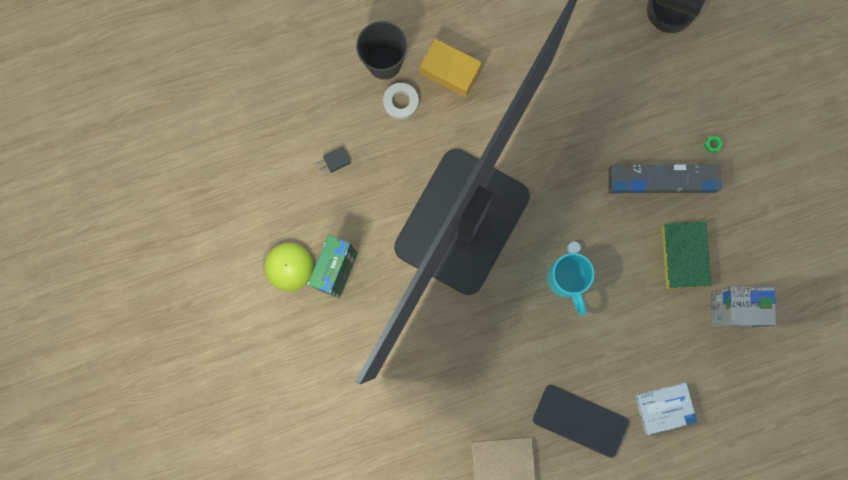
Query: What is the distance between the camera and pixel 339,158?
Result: 1.90 metres.
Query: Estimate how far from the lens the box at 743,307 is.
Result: 1.75 metres.
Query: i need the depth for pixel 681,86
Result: 1.92 metres.
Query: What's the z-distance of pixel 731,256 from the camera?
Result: 1.89 metres.
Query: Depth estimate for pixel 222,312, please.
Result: 1.89 metres.
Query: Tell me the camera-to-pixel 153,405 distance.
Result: 1.87 metres.
